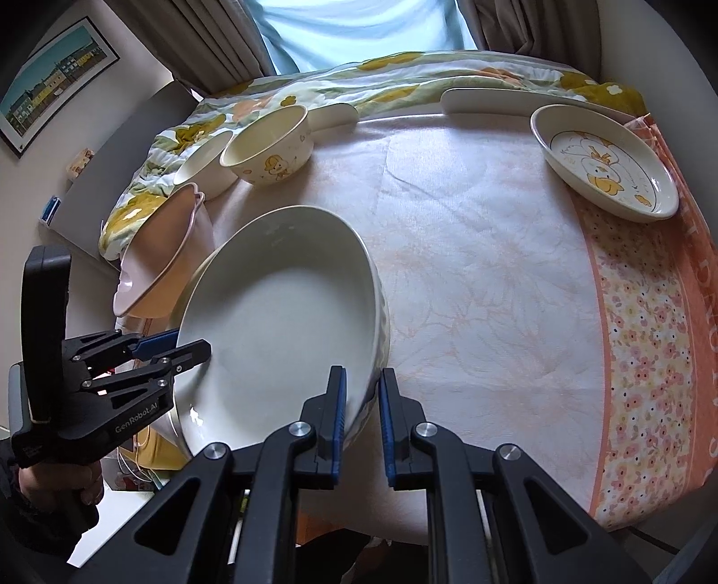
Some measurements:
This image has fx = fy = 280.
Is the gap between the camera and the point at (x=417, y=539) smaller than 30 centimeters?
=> yes
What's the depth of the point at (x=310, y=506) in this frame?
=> approximately 15.2 centimeters
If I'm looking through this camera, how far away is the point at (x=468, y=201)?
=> approximately 21.0 centimeters
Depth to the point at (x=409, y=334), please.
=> approximately 18.2 centimeters
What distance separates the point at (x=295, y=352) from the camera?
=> approximately 15.6 centimeters
